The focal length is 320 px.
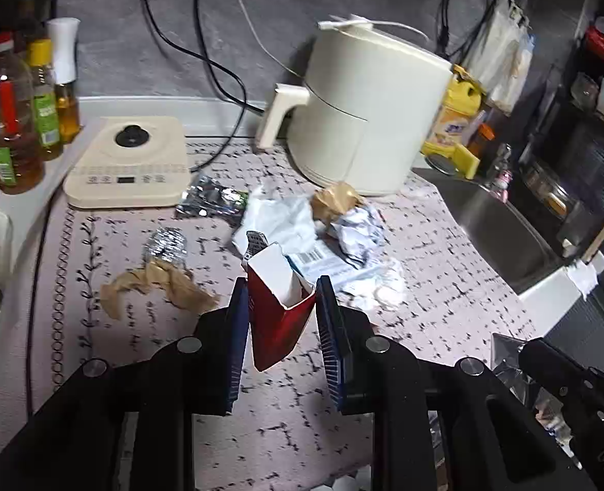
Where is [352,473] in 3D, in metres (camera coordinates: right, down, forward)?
(0.047, 0.202, 0.223)

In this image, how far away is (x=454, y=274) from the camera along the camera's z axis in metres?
0.449

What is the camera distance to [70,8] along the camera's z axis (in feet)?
0.963

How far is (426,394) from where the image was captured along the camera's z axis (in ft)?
0.235

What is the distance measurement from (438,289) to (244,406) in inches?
11.98

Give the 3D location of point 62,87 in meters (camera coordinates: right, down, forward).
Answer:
(-0.370, -0.234, 0.337)

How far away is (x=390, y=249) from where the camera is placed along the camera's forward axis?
17.71 inches

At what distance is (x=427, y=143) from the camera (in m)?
0.734

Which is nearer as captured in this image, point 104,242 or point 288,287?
point 288,287

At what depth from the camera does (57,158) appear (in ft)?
1.216

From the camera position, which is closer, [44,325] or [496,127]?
[44,325]

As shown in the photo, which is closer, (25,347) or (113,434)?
(113,434)

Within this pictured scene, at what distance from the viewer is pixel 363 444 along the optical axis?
0.805 ft

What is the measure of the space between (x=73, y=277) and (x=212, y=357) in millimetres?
284

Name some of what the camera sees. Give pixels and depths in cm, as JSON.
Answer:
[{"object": "silver wrapper", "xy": [212, 202], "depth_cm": 38.4}, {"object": "induction cooker", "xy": [127, 168], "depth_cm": 36.6}, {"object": "cream air fryer", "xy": [363, 109], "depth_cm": 40.2}]

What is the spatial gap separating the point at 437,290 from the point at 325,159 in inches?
10.03

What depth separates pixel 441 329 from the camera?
0.367 metres

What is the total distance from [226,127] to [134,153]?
0.732ft
